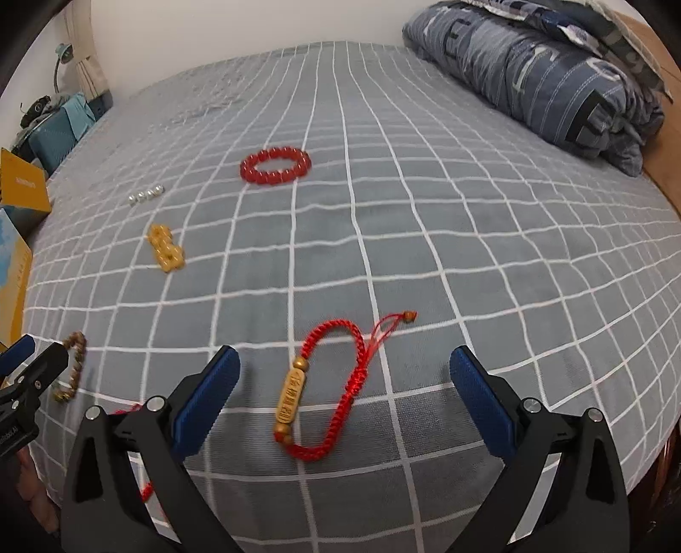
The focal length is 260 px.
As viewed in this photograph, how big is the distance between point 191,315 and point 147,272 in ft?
0.230

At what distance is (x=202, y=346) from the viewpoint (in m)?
0.133

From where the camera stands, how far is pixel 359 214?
197 mm

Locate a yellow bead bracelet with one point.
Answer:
(166, 248)

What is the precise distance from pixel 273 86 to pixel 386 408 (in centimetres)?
71.7

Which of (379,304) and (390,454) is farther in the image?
(379,304)

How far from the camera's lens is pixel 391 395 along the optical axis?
12.2cm

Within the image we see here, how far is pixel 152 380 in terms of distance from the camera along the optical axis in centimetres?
11.6

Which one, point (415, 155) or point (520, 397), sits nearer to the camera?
point (520, 397)

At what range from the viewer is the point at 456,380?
10.5 cm

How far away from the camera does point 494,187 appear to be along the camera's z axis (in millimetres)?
224

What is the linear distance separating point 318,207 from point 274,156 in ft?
0.368

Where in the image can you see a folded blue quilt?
[549,72]

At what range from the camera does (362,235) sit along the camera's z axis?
0.606 ft

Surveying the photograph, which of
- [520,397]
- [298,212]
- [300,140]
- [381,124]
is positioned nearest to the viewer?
[520,397]

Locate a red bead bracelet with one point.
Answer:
[276, 165]

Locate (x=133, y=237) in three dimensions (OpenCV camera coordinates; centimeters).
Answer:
(-20.8, -3.9, 18.8)

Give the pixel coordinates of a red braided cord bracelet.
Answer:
[328, 385]

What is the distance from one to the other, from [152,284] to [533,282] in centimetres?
28.6

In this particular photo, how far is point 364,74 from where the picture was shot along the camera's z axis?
57.3 cm

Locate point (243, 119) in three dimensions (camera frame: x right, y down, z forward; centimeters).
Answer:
(-18.2, -27.5, 37.1)
